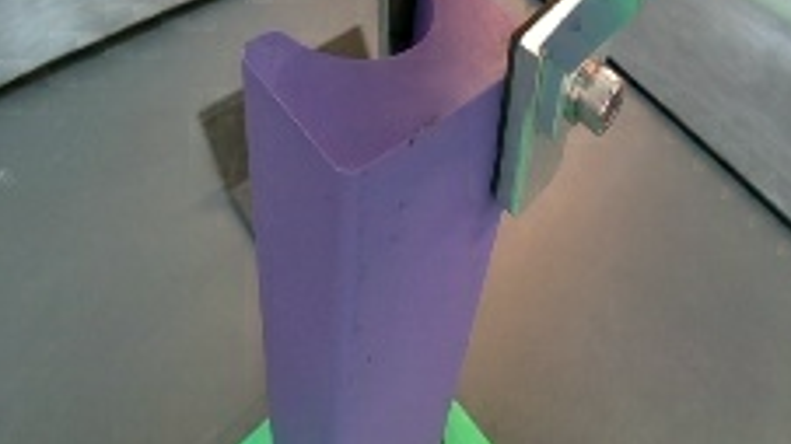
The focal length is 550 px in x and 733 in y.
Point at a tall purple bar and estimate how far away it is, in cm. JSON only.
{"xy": [376, 215], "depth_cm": 10.4}
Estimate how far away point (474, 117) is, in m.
0.11
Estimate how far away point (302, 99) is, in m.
0.10
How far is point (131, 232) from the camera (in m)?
0.33
